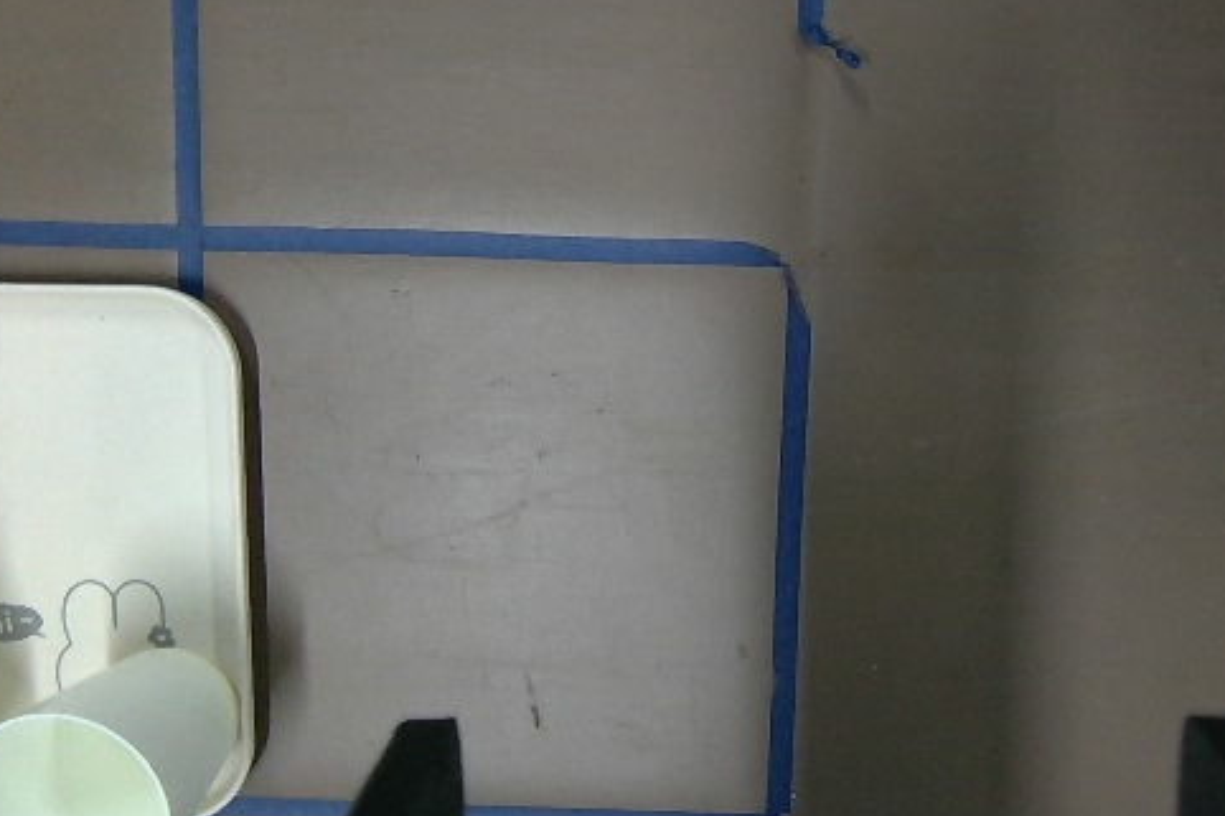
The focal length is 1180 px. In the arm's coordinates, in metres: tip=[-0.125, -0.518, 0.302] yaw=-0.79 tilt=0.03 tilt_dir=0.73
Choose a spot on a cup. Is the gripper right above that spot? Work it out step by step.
Cup: at (77, 794)
Spot straight below the gripper: (777, 398)
Gap right in the picture ~ -0.275 m
Gap up in the picture ~ -0.144 m
Picture right, in the arm's axes = (cos(yaw), sin(yaw)) = (cos(-0.79), sin(-0.79)) = (0.704, -0.710)
Picture up, in the arm's axes = (-sin(yaw), cos(yaw)) = (0.710, 0.704)
Move = gap right * picture right + gap up * picture up = -0.275 * (0.704, -0.710) + (-0.144) * (0.710, 0.704) = (-0.296, 0.094) m
Goal = tip + move = (-0.125, -0.518) + (-0.296, 0.094) = (-0.421, -0.424) m
Distance to move = sqrt((-0.296)**2 + 0.094**2) = 0.311 m
Lined up (within 0.02 m)? 0.311 >= 0.02, so no
